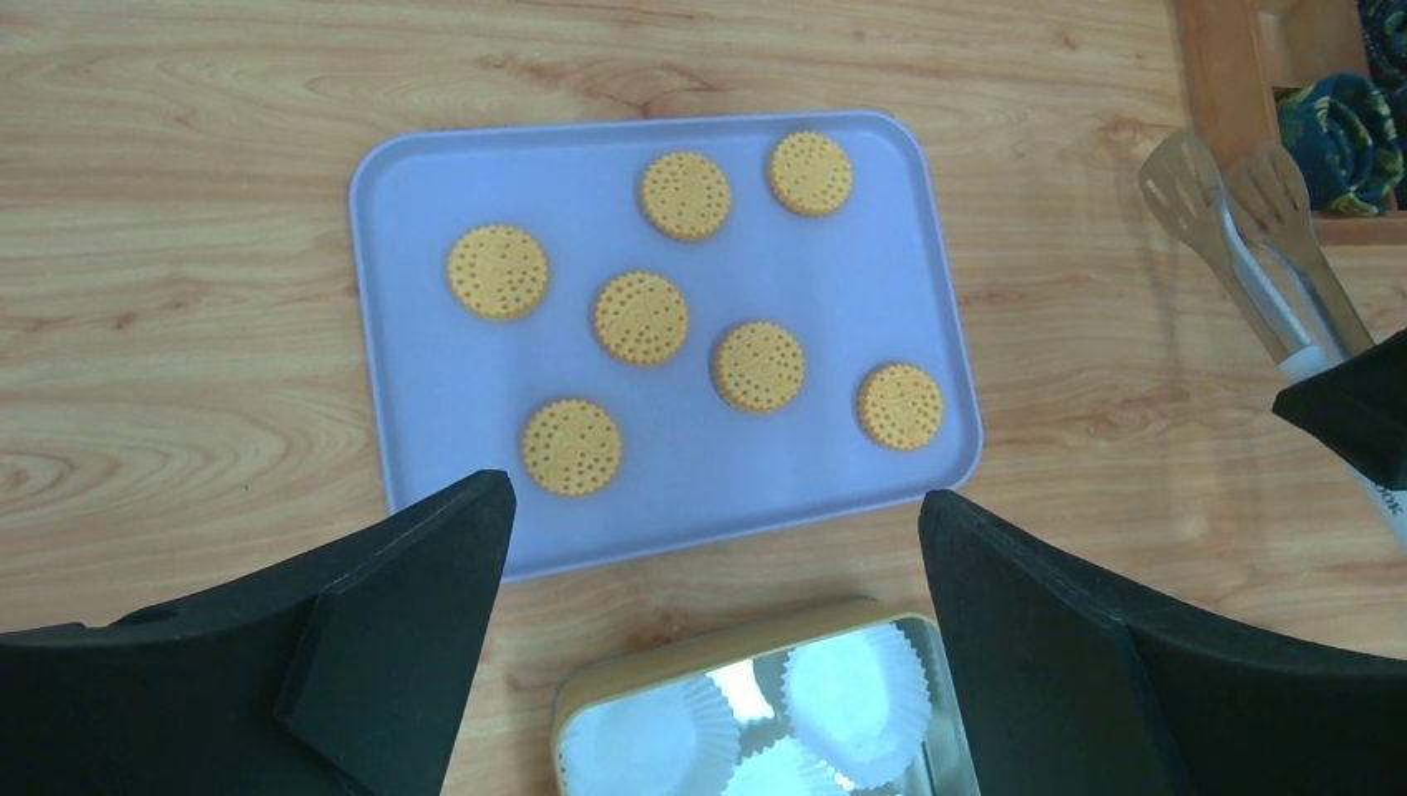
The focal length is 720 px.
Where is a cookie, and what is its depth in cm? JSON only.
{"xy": [500, 274], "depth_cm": 35.2}
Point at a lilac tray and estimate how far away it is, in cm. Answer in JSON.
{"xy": [730, 473], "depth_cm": 37.1}
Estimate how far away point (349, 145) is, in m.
0.352
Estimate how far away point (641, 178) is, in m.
0.381
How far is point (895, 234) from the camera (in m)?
0.413
